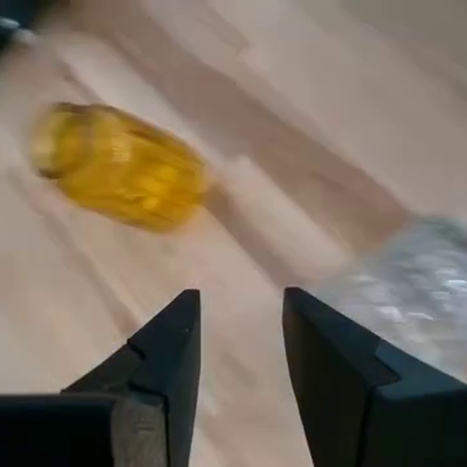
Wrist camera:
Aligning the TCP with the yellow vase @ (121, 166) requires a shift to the left.
